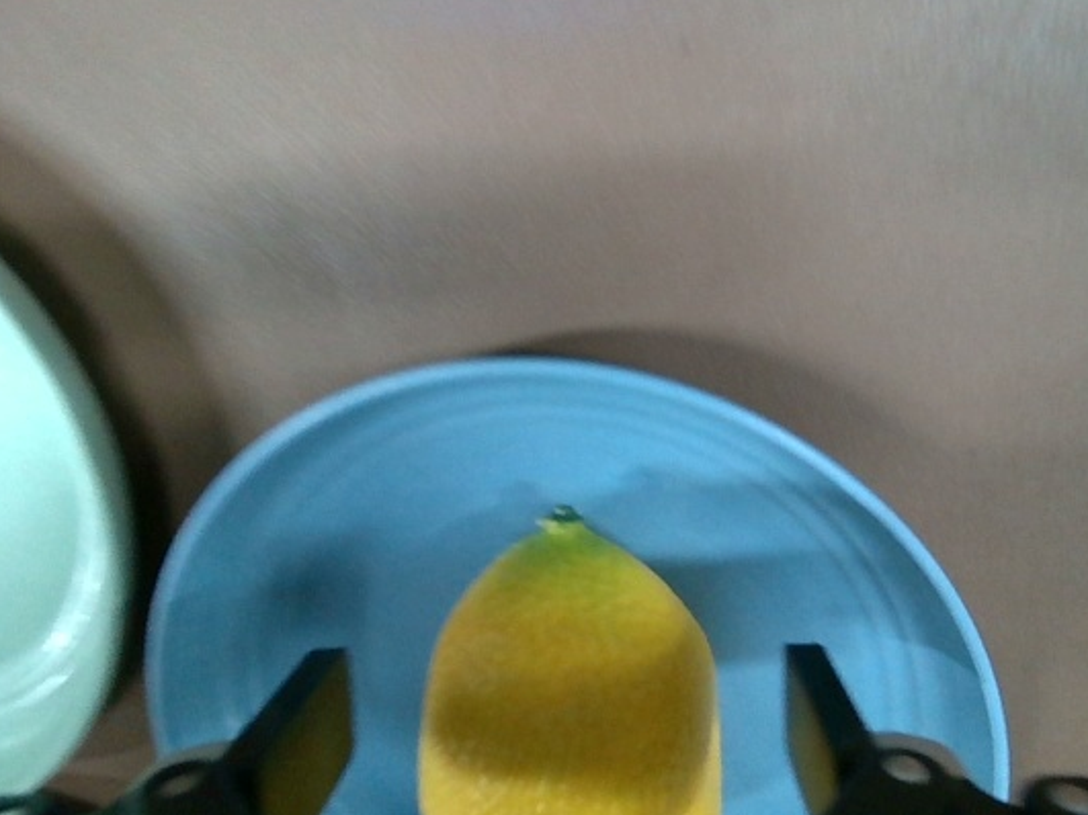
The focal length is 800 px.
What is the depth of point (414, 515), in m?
0.189
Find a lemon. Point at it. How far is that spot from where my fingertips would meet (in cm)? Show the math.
Where the fingertips would meet: at (569, 662), depth ≈ 16.4 cm
Lemon: at (568, 748), depth ≈ 14.2 cm
Forward = object depth − fingertip depth = 14.2 − 16.4 = -2.2 cm
Right of the fingertips ≈ 0.1 cm
Down from the fingertips ≈ 0.8 cm
Straight-line distance = √(forward² + right² + down²) = √((-2.2)² + 0.1² + 0.8²) = 2.3 cm
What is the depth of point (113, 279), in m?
0.193
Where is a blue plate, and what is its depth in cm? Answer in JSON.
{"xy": [345, 533], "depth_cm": 19.1}
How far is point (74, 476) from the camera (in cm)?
18.4
